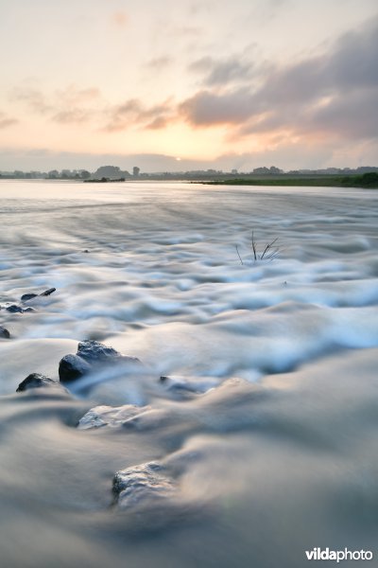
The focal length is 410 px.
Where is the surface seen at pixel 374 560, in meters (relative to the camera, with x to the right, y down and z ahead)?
(0.60, 0.89, 1.33)

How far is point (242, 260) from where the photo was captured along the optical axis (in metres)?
7.16

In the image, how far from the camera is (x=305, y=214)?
635 inches

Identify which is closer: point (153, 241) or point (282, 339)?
point (282, 339)

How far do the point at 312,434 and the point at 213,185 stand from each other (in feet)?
227

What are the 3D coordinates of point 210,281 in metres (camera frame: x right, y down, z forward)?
(0.30, -0.03, 5.73)

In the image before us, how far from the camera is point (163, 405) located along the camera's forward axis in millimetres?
2330

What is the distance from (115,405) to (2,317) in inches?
87.0

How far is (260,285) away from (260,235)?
590 centimetres

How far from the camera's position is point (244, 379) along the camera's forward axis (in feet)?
8.80

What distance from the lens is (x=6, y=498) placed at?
158 centimetres

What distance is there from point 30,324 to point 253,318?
6.90ft

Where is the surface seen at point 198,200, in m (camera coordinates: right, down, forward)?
(0.62, -5.23, 25.64)

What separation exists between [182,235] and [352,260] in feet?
16.1

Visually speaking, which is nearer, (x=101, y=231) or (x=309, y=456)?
(x=309, y=456)

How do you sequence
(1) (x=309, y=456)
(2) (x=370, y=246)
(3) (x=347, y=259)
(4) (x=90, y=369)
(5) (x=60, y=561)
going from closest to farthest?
1. (5) (x=60, y=561)
2. (1) (x=309, y=456)
3. (4) (x=90, y=369)
4. (3) (x=347, y=259)
5. (2) (x=370, y=246)

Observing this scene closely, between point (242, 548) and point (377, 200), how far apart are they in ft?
82.5

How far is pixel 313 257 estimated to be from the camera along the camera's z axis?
746 centimetres

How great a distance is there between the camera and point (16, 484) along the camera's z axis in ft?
5.49

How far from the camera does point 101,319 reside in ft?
13.3

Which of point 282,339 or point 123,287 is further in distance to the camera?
point 123,287

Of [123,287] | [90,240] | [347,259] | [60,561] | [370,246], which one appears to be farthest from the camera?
[90,240]

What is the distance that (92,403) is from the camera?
2.38 metres
